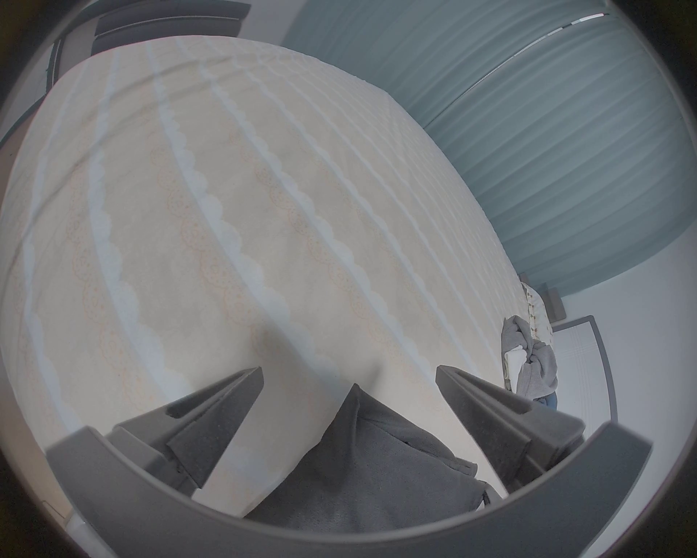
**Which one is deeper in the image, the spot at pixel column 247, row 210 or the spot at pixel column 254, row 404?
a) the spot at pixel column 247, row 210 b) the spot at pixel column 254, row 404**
a) the spot at pixel column 247, row 210

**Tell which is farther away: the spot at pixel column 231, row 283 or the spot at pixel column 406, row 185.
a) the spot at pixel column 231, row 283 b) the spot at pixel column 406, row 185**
b) the spot at pixel column 406, row 185

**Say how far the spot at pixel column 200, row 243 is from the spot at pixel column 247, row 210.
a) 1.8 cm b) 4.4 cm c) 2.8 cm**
b) 4.4 cm

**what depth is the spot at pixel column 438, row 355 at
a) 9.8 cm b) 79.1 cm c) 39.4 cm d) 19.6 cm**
d) 19.6 cm

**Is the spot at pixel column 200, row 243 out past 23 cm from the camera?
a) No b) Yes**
a) No

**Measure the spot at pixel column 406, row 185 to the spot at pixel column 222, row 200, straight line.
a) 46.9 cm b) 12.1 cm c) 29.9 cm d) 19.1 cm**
c) 29.9 cm

